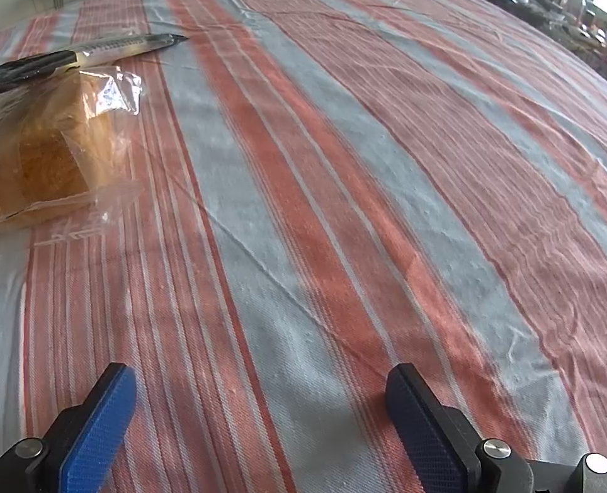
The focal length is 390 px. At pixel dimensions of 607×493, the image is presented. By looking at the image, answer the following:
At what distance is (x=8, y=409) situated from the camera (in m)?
0.098

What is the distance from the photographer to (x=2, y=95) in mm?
137

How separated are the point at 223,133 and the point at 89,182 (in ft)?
0.260

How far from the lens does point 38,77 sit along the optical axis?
0.417 feet

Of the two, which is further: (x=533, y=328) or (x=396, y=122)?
(x=396, y=122)

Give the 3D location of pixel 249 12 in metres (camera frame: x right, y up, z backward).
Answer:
(-0.046, 0.230, -0.329)

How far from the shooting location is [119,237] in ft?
0.489

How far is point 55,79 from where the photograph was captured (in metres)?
0.138

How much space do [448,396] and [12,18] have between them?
115.82 inches

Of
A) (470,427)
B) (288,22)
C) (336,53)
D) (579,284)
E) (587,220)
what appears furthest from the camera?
(288,22)

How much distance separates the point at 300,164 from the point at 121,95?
0.310 ft

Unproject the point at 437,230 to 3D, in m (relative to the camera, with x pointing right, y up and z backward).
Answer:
(0.059, 0.007, -0.162)

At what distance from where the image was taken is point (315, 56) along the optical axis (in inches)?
10.39

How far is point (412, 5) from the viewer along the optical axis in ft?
1.288

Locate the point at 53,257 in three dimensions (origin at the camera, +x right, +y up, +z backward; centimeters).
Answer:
(-10.5, -0.4, -14.0)

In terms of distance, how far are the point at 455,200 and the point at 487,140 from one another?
0.069 m

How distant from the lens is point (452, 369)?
0.123 meters

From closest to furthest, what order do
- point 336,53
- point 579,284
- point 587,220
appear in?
point 579,284, point 587,220, point 336,53

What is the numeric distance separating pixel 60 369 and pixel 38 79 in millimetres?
123

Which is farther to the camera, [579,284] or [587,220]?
[587,220]

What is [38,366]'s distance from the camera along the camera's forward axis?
110 millimetres

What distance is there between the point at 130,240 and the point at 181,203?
0.028m

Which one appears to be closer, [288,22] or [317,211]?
[317,211]
